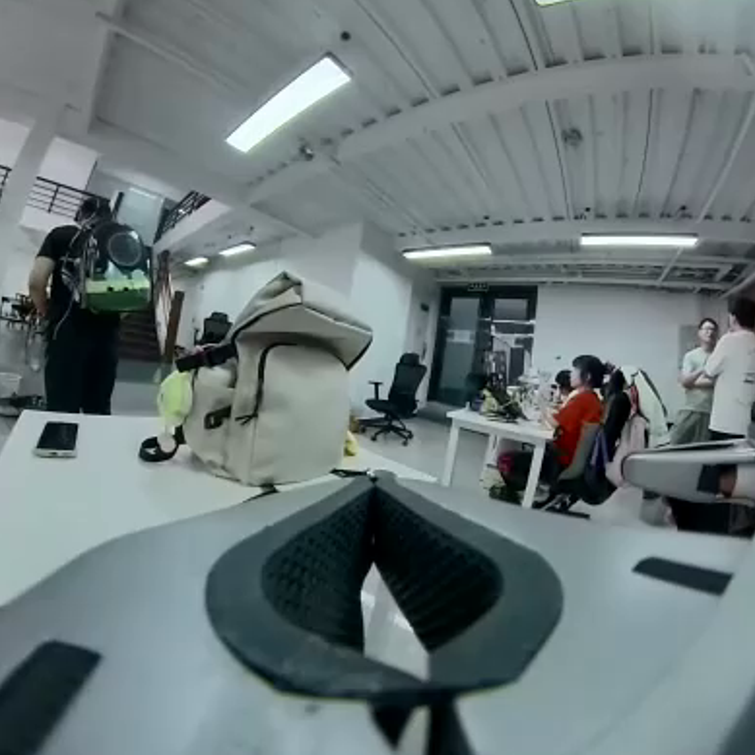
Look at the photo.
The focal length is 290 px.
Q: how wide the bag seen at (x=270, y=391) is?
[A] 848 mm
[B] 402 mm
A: [B] 402 mm
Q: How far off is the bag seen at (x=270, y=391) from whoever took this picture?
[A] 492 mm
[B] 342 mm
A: [A] 492 mm
